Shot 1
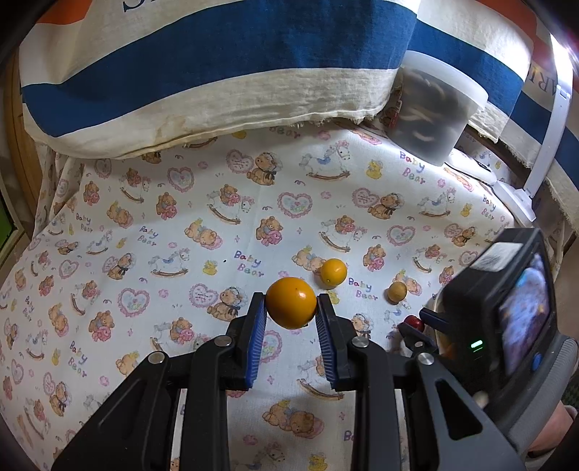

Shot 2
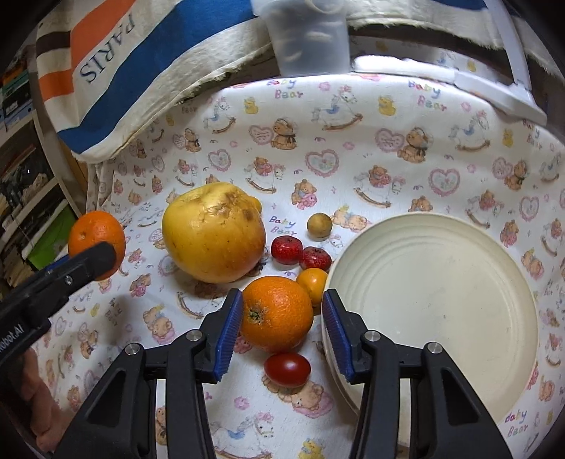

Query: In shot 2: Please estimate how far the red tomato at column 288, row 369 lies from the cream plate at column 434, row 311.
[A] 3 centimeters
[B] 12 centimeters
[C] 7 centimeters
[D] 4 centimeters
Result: [B] 12 centimeters
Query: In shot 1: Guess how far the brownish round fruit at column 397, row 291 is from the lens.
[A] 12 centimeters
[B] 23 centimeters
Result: [B] 23 centimeters
